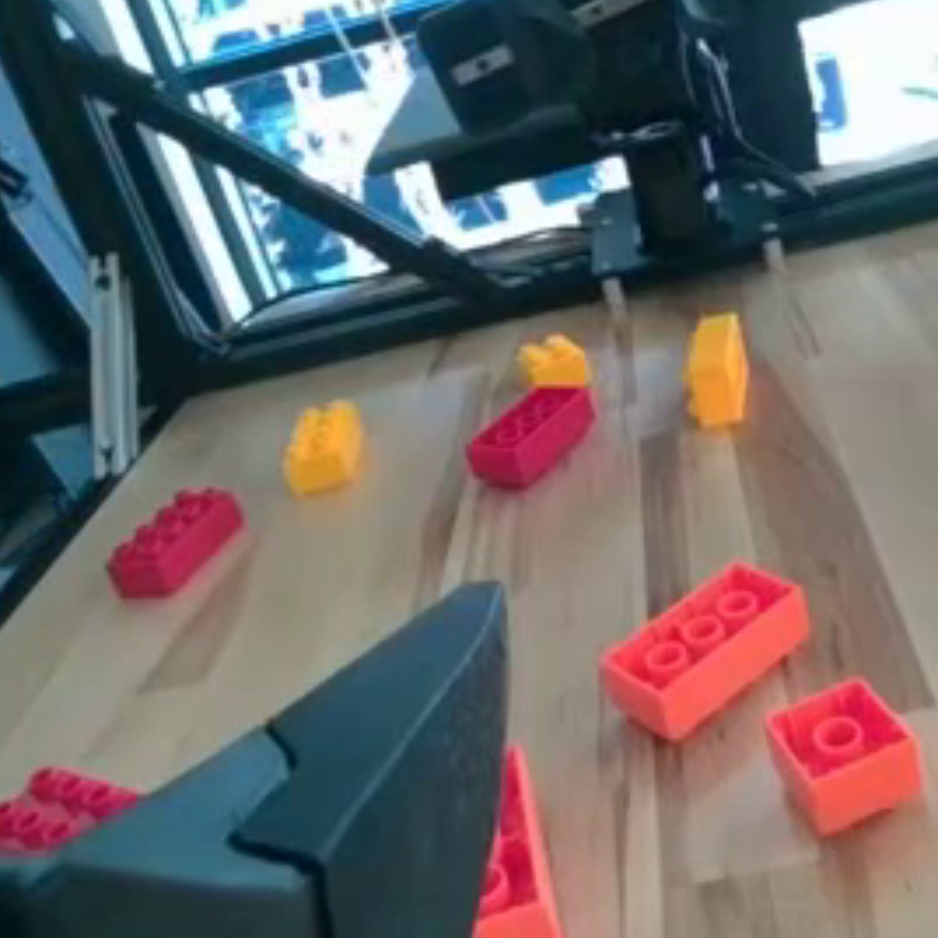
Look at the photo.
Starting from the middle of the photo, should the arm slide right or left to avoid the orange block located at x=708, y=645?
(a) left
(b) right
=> (a)
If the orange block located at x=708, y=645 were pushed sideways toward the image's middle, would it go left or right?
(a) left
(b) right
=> (a)
